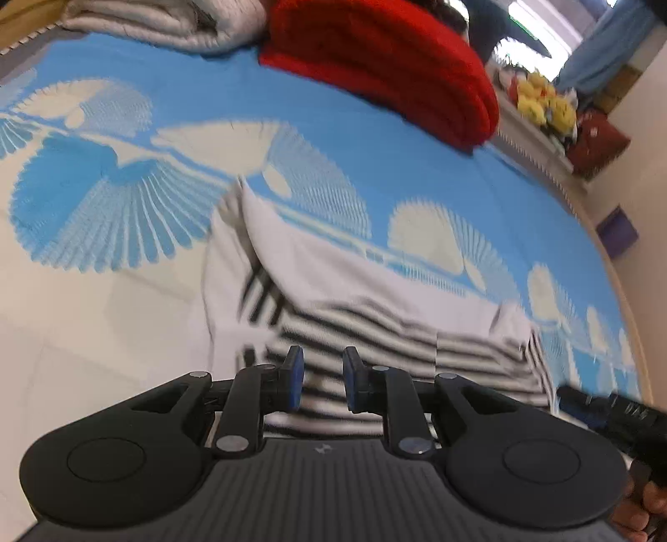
- depth of pixel <450, 232>: 424 millimeters.
- pixel <448, 392>–pixel <145, 369> distance: 184 millimeters.
- farther object (pixel <145, 369> | pixel <89, 142>): Pixel <89, 142>.
- pixel <111, 314> camera distance: 182 millimeters.
